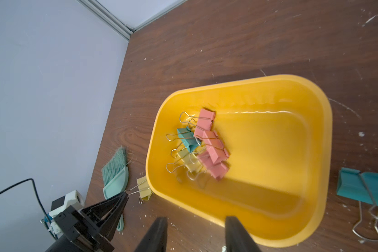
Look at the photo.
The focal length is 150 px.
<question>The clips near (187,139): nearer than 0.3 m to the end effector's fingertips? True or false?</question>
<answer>True</answer>
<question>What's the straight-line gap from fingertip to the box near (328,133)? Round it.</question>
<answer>Roughly 0.14 m</answer>
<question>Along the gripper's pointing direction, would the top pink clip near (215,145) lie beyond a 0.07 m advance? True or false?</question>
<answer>True</answer>
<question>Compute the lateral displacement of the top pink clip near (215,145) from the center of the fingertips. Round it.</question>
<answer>Right 0.04 m</answer>
